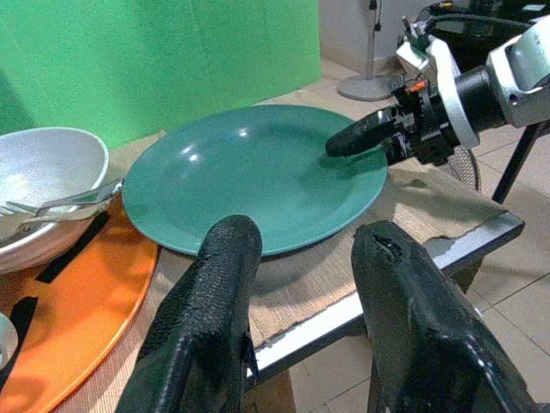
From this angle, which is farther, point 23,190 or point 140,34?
point 140,34

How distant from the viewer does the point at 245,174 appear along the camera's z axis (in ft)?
1.126

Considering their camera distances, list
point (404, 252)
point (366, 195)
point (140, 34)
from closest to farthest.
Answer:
point (404, 252) → point (366, 195) → point (140, 34)

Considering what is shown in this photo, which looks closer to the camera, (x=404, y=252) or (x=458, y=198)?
(x=404, y=252)

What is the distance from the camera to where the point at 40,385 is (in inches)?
8.17

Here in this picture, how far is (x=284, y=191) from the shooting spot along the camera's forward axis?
0.319m

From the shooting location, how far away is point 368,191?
0.273m

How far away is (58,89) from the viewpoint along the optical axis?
0.369m

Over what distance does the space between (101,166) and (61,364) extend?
0.485 feet

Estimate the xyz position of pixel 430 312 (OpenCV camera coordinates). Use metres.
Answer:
(0.027, 0.019, 0.061)

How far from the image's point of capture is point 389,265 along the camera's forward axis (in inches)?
2.96

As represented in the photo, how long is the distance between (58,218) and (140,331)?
9.1 cm

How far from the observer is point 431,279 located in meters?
0.068

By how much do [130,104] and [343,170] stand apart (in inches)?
10.51

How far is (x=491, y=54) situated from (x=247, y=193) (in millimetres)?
212

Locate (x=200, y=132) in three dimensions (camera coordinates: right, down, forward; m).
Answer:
(-0.084, -0.081, 0.380)

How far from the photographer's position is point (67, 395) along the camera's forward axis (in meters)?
0.202

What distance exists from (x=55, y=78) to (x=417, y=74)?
1.171ft

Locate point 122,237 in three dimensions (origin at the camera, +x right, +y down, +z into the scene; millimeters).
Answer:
(-130, 26, 292)

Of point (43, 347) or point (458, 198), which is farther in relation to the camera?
point (458, 198)

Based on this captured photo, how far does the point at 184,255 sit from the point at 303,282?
3.84 inches

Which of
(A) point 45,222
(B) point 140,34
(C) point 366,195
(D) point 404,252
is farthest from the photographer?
(B) point 140,34

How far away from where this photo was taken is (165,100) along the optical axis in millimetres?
427
